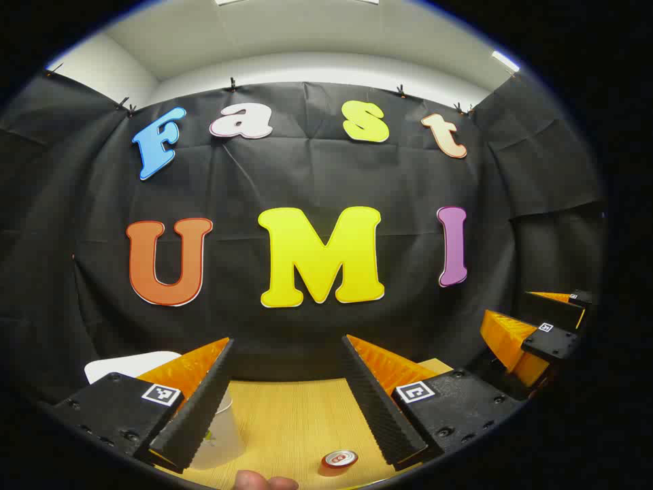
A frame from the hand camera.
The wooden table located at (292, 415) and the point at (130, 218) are 84.0 centimetres apart.
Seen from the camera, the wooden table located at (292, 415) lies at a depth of 39.4 centimetres.
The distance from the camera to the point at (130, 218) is 48.9 centimetres.
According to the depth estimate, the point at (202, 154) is 56.3 centimetres from the camera.
